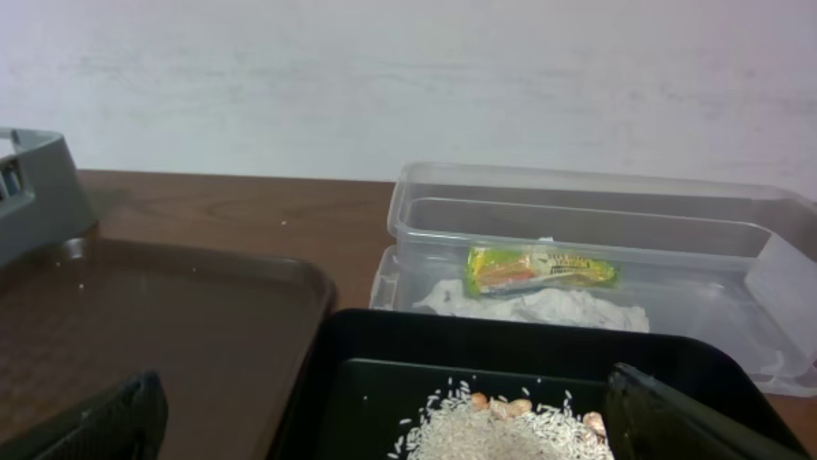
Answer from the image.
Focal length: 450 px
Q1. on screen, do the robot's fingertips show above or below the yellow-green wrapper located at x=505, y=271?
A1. below

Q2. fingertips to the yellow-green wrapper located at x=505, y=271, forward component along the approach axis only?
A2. approx. 26.1 cm

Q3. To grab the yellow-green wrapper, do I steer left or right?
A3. right

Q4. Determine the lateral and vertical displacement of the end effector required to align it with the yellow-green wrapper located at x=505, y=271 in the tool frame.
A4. 10.9 cm right, 10.6 cm down

